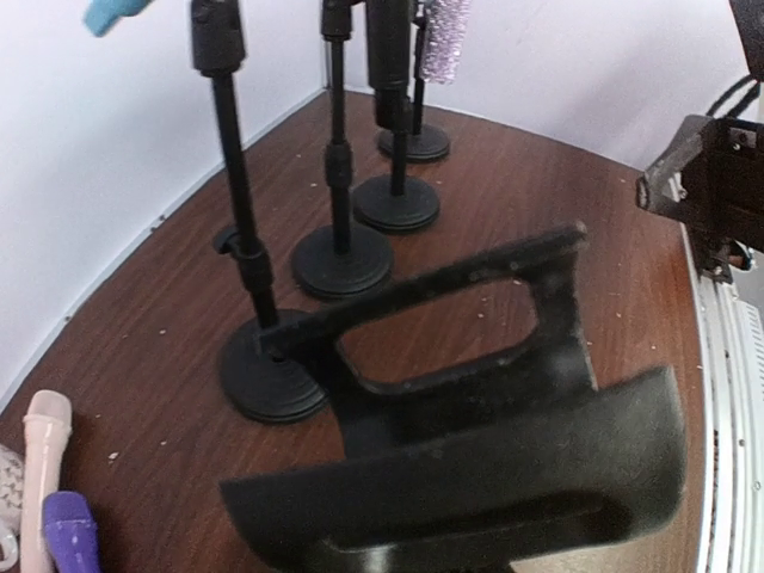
To line the hand up with the purple microphone at (73, 524), how far left or right, and how far up or down? Reply in plain English.
Go 24.7 cm left and 15.7 cm down.

Am I to the right of the cream microphone at (49, 414), meaning I should slide left?
yes

The stand at (269, 387), left of the hand or right of it? Reply in plain English.
Should be left.

After a 40 cm push forward along its pointing axis, is the end effector still shy of the stand at (269, 387)?
no

